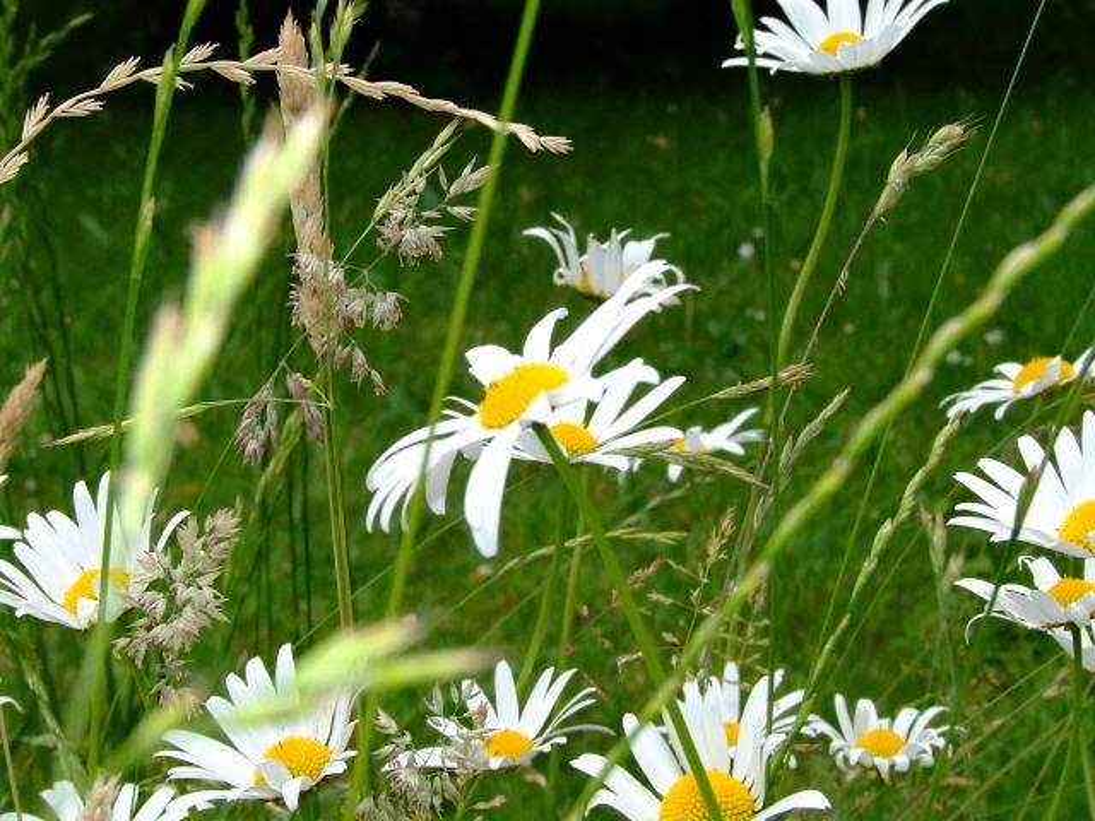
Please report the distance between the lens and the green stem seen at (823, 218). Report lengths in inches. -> About 16.4 in
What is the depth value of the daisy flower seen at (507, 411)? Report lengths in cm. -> About 34.1 cm
